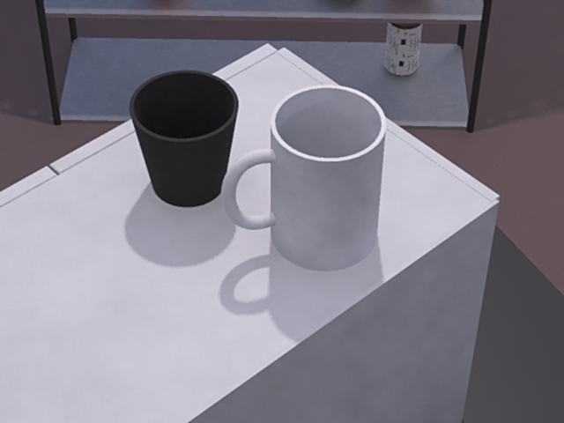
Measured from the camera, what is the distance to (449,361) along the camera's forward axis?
1.094 metres

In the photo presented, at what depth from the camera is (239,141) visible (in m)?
1.038

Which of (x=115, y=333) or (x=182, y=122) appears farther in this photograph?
(x=182, y=122)

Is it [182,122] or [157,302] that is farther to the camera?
[182,122]

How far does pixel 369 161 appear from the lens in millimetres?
883

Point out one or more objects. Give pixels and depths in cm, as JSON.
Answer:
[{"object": "cup", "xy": [185, 116], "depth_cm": 99.9}]

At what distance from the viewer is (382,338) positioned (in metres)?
0.982

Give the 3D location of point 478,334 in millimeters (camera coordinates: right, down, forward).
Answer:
(184, 115, 1259)

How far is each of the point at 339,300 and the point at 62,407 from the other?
20.2 cm

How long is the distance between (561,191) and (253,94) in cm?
146.0

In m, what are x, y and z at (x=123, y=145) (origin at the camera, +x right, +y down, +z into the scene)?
(-0.122, -0.050, 1.033)

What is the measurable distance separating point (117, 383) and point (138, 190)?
179 mm

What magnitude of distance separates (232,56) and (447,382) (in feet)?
5.436

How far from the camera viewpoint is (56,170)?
101.4 cm

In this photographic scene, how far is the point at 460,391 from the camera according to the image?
1.146 metres

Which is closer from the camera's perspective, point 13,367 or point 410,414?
point 13,367

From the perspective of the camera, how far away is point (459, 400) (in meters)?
1.155

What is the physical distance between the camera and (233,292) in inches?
36.55
